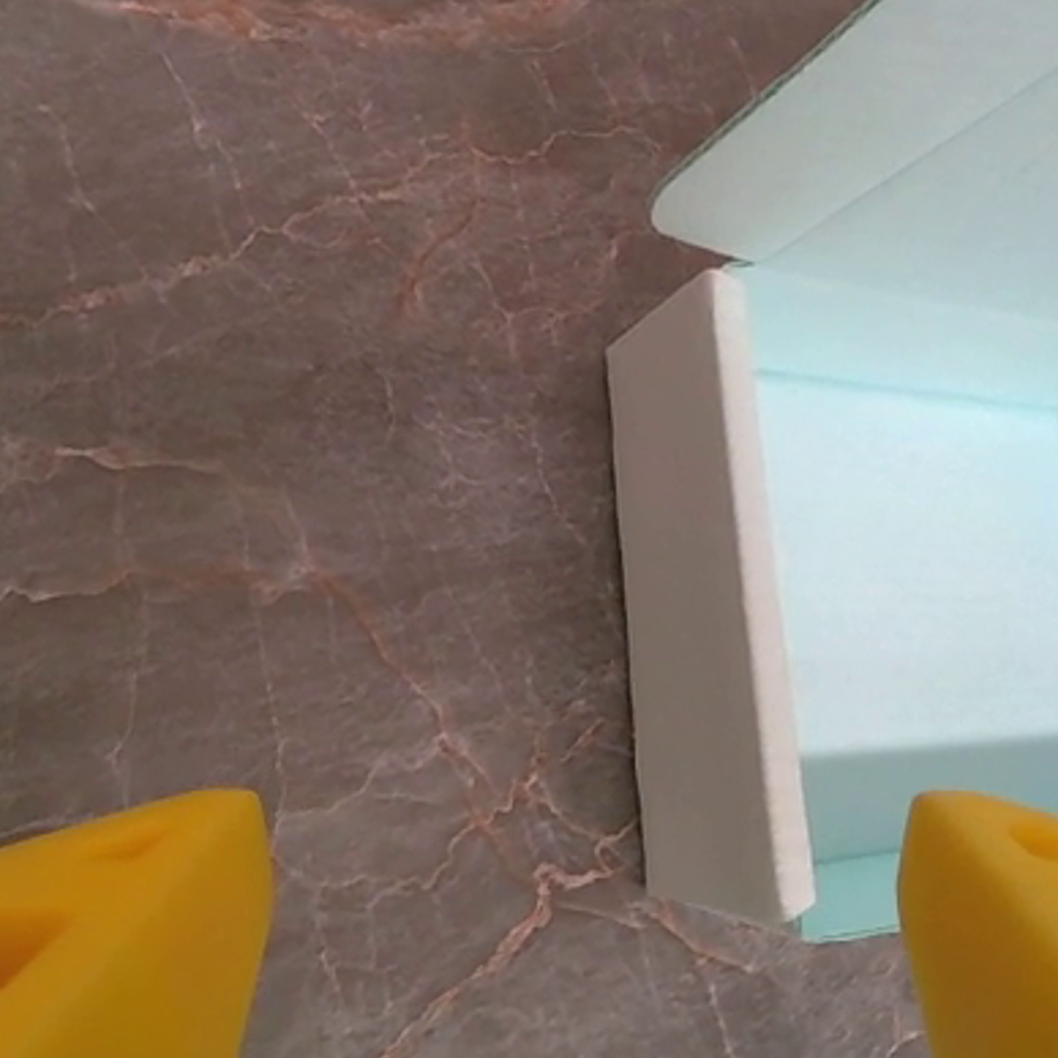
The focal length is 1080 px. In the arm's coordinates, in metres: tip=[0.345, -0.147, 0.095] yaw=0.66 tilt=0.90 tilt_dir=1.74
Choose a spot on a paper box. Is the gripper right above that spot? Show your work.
Paper box: pixel (961, 530)
Where the gripper would land: (310, 820)
Offset right in the image ≈ 0.146 m
Offset up in the image ≈ 0.060 m
Image right, in the arm's axes = (cos(yaw), sin(yaw)) = (cos(0.66), sin(0.66)) = (0.790, 0.613)
Image up, in the arm's axes = (-sin(yaw), cos(yaw)) = (-0.613, 0.790)
Move = offset right × image right + offset up × image up = 0.146 × (0.790, 0.613) + 0.060 × (-0.613, 0.790) = (0.079, 0.137) m
Goal = tip + move = (0.345, -0.147) + (0.079, 0.137) = (0.424, -0.010) m
Length of the move = √(0.079² + 0.137²) = 0.158 m
Lined up (within 0.02 m)? 0.158 ≥ 0.02, so no
